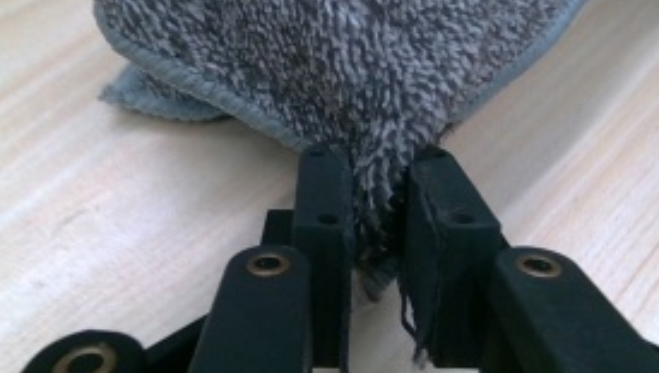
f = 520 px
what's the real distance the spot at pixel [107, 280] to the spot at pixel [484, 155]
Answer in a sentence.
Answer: In the real scene, the spot at pixel [107, 280] and the spot at pixel [484, 155] are separated by 3.8 inches, point to point.
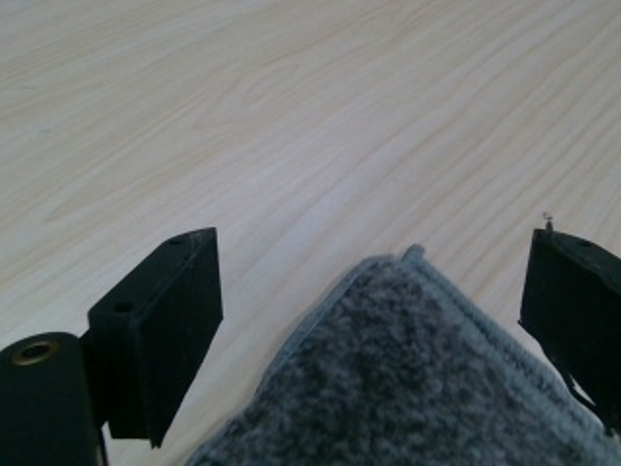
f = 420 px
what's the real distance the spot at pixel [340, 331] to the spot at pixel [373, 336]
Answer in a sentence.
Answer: In the real scene, the spot at pixel [340, 331] and the spot at pixel [373, 336] are separated by 0.5 inches, point to point.
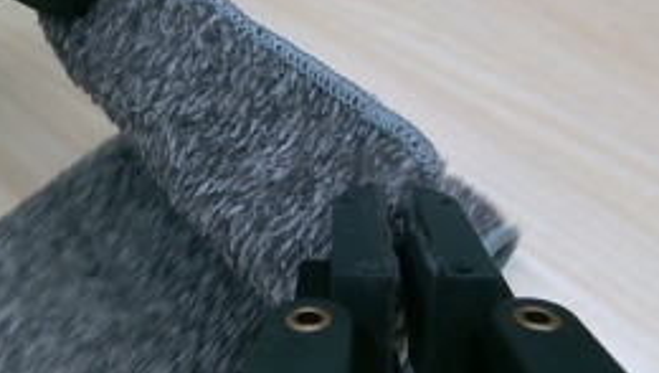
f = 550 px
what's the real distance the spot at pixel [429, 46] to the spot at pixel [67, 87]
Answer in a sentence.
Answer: In the real scene, the spot at pixel [429, 46] and the spot at pixel [67, 87] are separated by 6.3 inches, point to point.
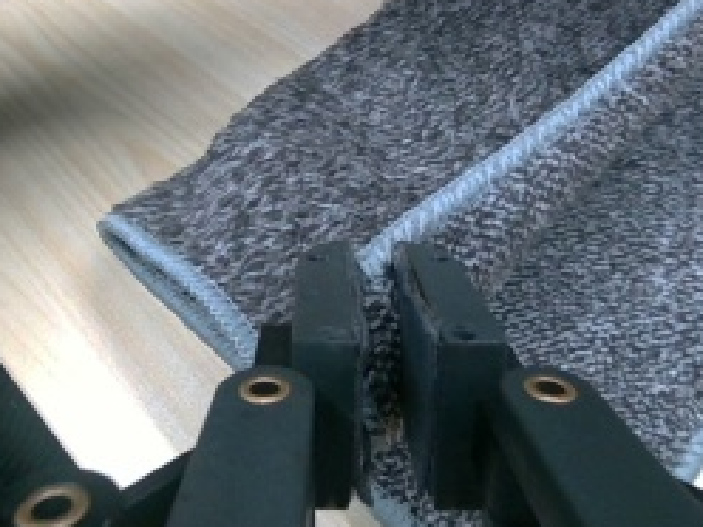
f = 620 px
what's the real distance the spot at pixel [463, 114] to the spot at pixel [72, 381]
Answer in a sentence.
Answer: In the real scene, the spot at pixel [463, 114] and the spot at pixel [72, 381] are separated by 5.1 inches, point to point.
